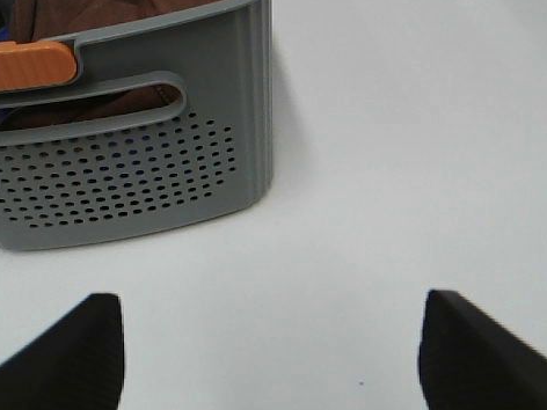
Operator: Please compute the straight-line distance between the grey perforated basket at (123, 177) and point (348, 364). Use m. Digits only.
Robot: 0.190
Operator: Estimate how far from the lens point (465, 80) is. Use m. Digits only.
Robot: 0.542
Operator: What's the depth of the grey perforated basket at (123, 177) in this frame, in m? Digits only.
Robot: 0.376
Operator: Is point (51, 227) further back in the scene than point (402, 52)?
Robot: Nope.
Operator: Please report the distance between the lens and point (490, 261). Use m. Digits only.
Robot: 0.419
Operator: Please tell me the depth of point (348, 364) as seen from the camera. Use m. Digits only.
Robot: 0.375
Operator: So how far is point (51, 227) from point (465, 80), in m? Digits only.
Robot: 0.389
